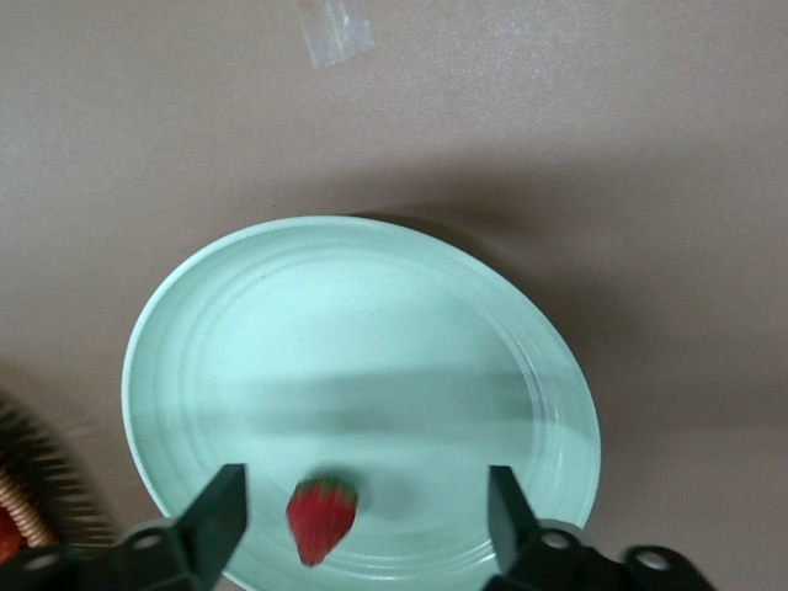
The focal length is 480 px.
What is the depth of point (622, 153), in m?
0.164
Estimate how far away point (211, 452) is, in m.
0.225
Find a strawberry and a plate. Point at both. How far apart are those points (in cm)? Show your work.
Strawberry: at (321, 518), depth ≈ 21.1 cm
Plate: at (369, 319), depth ≈ 19.4 cm
Gap across the image ≈ 9.2 cm
Depth gap = 21.1 - 19.4 = 1.7 cm
Straight-line distance = √(gap across the image² + depth gap²) = √(9.2² + 1.7²) = 9.4 cm
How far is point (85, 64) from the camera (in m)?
0.182
